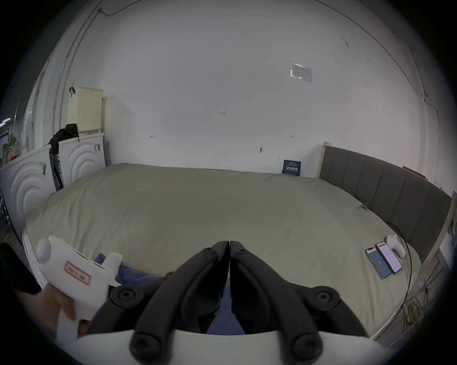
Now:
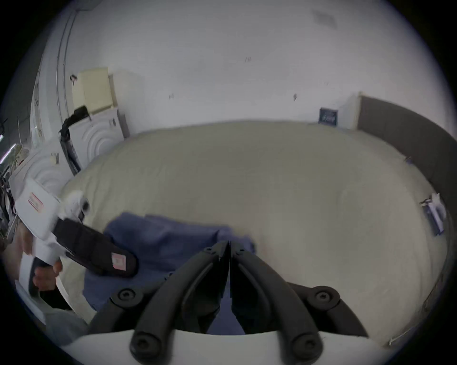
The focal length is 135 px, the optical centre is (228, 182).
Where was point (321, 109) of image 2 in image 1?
[285, 160]
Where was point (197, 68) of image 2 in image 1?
[178, 114]
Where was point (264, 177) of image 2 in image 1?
[202, 236]
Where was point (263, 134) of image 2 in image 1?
[220, 190]
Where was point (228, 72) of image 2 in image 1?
[204, 123]
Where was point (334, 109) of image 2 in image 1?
[297, 161]
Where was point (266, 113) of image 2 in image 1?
[233, 164]
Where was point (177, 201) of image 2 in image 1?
[139, 246]
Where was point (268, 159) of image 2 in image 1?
[212, 219]
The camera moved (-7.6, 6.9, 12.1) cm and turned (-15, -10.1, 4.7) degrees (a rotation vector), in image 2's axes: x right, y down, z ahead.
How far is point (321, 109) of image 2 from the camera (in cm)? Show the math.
Same point in image 1: (285, 160)
Lens distortion: too large to triangulate
Depth by eye ≈ 79.7 cm
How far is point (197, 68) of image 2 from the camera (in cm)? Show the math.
Same point in image 1: (178, 114)
Lens distortion: too large to triangulate
Depth by eye ≈ 76.0 cm
